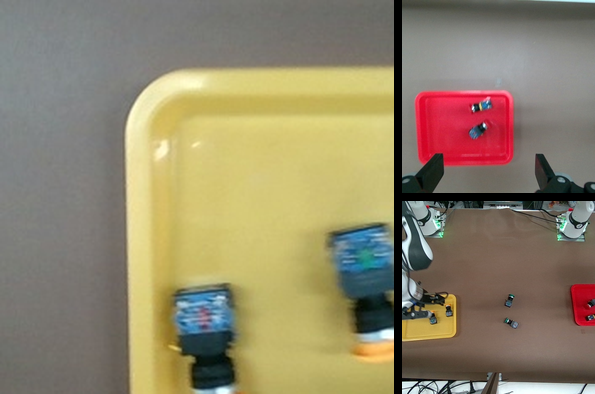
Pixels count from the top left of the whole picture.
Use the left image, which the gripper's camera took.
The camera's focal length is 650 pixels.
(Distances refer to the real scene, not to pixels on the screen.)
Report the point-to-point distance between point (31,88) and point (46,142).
Approximately 0.034 m
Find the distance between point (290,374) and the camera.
Approximately 0.409 m
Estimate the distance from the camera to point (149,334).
Approximately 0.390 m
